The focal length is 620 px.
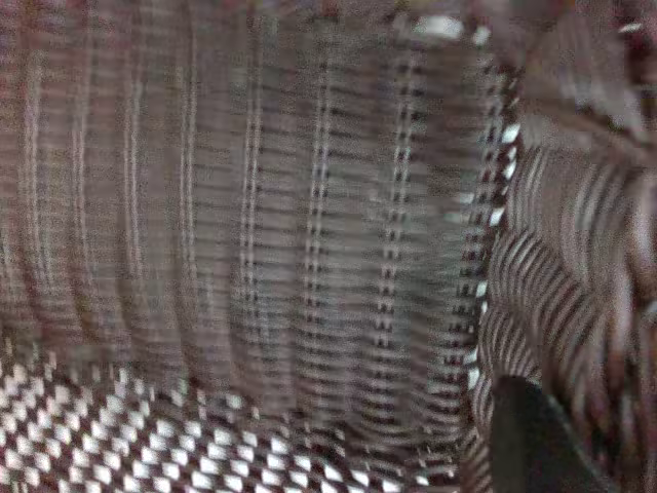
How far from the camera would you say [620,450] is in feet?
0.340
